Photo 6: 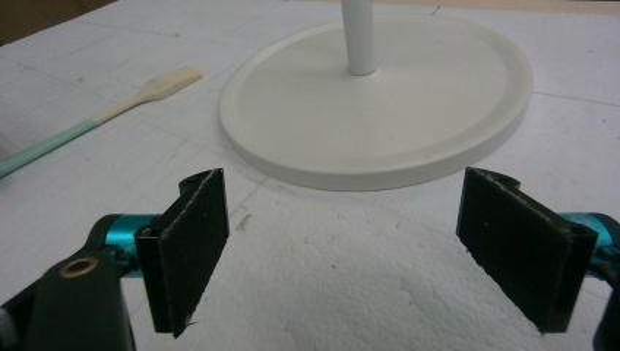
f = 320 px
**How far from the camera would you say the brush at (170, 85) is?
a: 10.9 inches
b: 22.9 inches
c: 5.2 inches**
a: 10.9 inches

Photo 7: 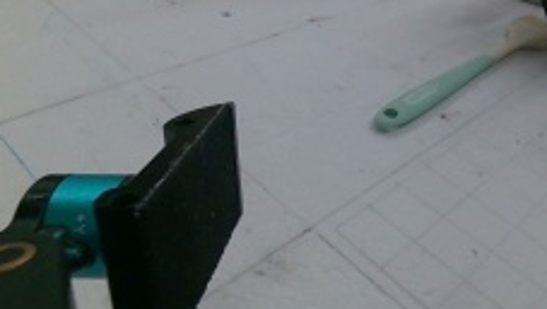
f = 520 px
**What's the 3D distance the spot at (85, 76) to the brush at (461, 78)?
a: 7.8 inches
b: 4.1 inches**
a: 7.8 inches

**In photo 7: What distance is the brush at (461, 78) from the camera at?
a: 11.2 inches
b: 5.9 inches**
a: 11.2 inches

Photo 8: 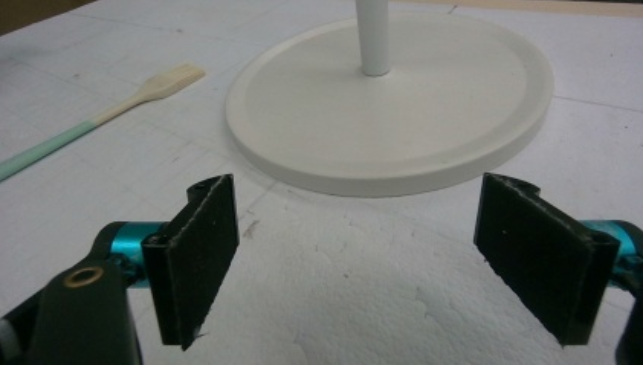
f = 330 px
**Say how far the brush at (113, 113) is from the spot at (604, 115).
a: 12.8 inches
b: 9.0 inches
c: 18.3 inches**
a: 12.8 inches

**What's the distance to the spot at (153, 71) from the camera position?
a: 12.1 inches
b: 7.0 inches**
a: 12.1 inches

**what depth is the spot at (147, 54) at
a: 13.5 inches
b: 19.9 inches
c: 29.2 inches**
a: 13.5 inches

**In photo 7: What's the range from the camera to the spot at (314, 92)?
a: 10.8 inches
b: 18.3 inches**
a: 10.8 inches

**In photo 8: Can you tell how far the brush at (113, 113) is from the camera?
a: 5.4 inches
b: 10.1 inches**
b: 10.1 inches

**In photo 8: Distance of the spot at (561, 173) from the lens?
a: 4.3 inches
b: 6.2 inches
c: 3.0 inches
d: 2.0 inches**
b: 6.2 inches

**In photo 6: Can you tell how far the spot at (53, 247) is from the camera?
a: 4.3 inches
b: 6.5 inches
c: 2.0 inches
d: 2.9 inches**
b: 6.5 inches

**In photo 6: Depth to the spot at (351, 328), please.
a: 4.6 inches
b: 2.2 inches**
a: 4.6 inches

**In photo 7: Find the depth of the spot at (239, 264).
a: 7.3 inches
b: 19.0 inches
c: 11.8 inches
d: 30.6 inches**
a: 7.3 inches

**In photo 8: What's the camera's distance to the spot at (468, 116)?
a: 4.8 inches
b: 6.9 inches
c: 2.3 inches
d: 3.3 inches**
b: 6.9 inches

